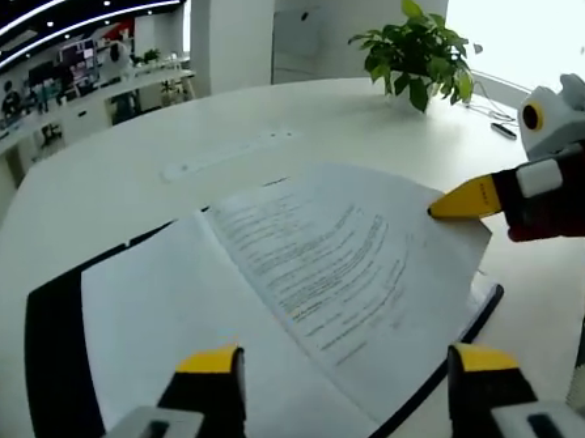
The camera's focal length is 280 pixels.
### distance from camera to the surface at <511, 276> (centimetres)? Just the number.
23.4

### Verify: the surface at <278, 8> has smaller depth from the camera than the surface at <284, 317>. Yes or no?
no

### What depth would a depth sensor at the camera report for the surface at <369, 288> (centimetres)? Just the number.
23.3

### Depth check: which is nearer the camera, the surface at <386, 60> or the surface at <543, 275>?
surface at <543, 275>

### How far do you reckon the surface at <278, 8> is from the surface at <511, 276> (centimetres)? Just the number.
390.3

